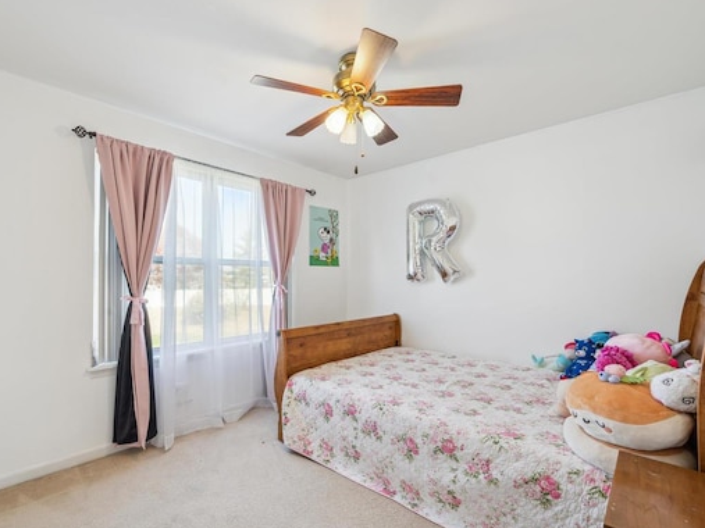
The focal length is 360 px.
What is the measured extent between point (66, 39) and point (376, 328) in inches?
111

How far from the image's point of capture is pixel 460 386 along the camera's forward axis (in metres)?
2.27

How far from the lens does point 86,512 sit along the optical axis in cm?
164

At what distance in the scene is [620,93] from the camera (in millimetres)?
2343

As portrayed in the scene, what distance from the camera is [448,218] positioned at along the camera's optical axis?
3.18 meters

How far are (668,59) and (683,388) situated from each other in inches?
67.0

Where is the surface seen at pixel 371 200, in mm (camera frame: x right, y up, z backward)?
(190, 668, -3878)

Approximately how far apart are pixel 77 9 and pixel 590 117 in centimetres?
304

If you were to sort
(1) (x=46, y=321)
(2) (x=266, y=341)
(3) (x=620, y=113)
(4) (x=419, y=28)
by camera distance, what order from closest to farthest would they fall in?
(4) (x=419, y=28) → (1) (x=46, y=321) → (3) (x=620, y=113) → (2) (x=266, y=341)

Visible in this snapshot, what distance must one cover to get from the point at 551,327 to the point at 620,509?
1951mm

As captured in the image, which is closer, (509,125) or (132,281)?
(132,281)

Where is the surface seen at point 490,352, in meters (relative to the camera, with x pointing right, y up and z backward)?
(1.12, -0.74, -3.02)

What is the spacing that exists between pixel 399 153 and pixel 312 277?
144 centimetres

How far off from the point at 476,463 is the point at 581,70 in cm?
210

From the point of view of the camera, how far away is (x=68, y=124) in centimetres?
210

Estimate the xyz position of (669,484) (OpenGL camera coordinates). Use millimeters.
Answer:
(910, -640, -1080)

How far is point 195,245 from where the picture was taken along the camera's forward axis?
2647 mm

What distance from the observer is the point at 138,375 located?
2214 mm

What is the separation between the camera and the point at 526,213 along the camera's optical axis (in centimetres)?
290

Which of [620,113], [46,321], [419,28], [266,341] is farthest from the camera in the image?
[266,341]

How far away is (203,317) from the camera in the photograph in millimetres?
2699

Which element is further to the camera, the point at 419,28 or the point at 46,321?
the point at 46,321

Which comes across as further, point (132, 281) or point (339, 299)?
point (339, 299)
